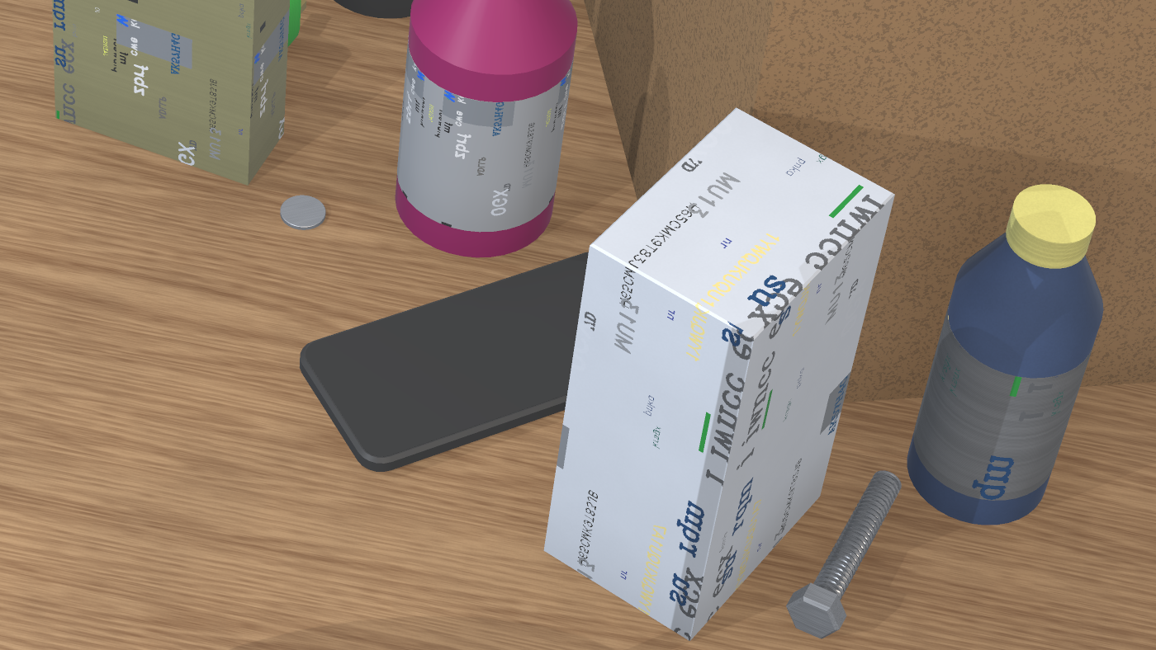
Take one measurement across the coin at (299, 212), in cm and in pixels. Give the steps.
Actual size: about 1.8 cm
Edge pixels: (280, 212), (324, 212)
Size in the image = 324 - 280 = 44 px
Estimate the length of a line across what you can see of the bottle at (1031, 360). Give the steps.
Actual size: about 5.4 cm
Edge pixels: (941, 331), (1082, 376)
Size in the image = sqrt((1082 - 941)^2 + (376 - 331)^2) = 148 px
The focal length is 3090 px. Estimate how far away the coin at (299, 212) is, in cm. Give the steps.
Depth = focal length * actual size / size in the image = 3090 * 1.8 / 44 = 126.4 cm
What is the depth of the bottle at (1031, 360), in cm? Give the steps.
Depth = focal length * actual size / size in the image = 3090 * 5.4 / 148 = 112.7 cm
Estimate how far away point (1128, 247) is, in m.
1.189
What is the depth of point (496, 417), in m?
1.193
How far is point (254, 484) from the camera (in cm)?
116.9
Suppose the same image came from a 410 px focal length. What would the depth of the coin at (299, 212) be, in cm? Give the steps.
Depth = focal length * actual size / size in the image = 410 * 1.8 / 44 = 16.8 cm
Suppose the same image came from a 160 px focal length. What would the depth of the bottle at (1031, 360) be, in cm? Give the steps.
Depth = focal length * actual size / size in the image = 160 * 5.4 / 148 = 5.8 cm
